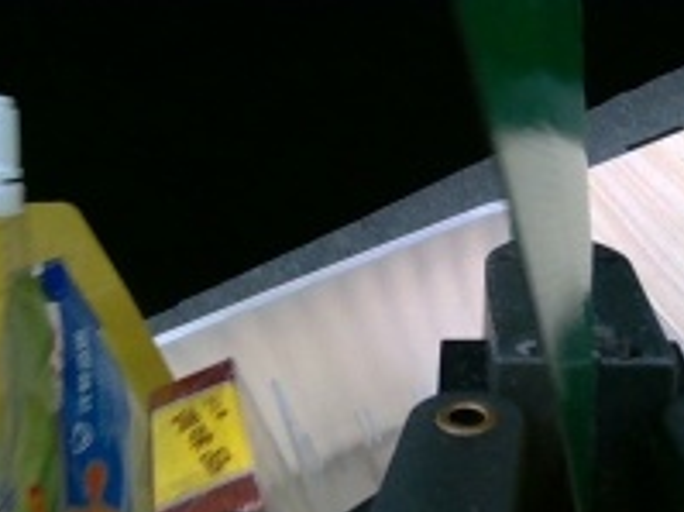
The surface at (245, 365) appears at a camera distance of 274 millimetres.
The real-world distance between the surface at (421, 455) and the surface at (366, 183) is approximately 947 millimetres.
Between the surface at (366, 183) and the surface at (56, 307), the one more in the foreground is the surface at (56, 307).
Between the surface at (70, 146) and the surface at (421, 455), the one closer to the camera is the surface at (421, 455).
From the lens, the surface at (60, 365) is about 184 millimetres away.
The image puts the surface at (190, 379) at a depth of 207 millimetres.
